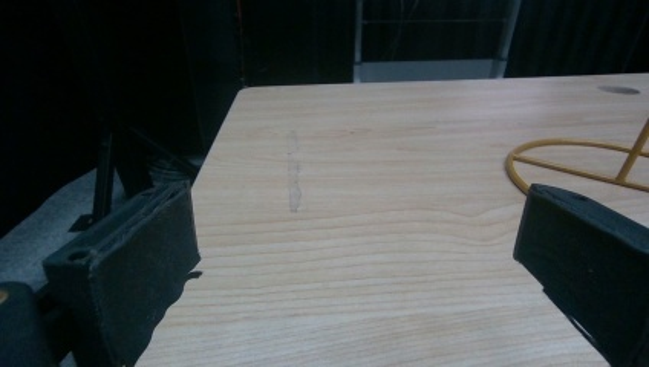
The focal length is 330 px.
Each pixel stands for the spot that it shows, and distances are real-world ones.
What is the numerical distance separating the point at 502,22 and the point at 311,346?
197.1cm

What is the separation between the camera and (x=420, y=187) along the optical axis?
0.855ft

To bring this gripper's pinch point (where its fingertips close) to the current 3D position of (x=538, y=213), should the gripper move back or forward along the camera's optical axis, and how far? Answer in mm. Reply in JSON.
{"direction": "back", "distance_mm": 29}

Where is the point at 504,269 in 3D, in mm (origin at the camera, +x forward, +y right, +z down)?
(183, 100, 48)

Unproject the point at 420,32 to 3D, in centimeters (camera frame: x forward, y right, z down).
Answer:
(181.4, 52.4, -82.9)

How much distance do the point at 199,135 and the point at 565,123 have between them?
1268mm

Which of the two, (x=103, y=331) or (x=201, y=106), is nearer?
(x=103, y=331)

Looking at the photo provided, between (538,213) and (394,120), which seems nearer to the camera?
(538,213)

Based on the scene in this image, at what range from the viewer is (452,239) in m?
0.21

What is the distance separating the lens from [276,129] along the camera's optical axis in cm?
37.0

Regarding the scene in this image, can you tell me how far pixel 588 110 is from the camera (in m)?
0.41

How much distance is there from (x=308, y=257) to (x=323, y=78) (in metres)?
1.56

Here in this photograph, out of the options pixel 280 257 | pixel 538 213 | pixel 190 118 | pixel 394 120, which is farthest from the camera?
pixel 190 118

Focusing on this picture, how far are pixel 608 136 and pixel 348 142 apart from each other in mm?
266

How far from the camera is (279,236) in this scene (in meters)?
0.21

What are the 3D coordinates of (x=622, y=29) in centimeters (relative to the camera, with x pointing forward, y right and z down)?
(202.3, 182.0, -94.4)

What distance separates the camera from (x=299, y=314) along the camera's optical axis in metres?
0.16

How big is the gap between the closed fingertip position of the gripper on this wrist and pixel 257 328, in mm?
84

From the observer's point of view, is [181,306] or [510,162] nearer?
[181,306]

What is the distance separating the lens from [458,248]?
0.20 m

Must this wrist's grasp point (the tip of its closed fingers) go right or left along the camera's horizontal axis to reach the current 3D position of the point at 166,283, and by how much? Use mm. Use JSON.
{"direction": "left", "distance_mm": 46}

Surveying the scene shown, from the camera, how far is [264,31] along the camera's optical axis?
5.786 feet

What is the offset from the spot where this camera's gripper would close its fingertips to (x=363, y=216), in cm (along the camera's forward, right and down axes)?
(11.6, 1.7, 1.5)

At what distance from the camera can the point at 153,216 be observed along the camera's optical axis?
7.1 centimetres

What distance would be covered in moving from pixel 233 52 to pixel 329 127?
1095 mm

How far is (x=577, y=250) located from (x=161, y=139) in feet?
4.78

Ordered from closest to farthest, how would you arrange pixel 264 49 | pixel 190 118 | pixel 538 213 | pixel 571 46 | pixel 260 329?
pixel 538 213
pixel 260 329
pixel 190 118
pixel 264 49
pixel 571 46
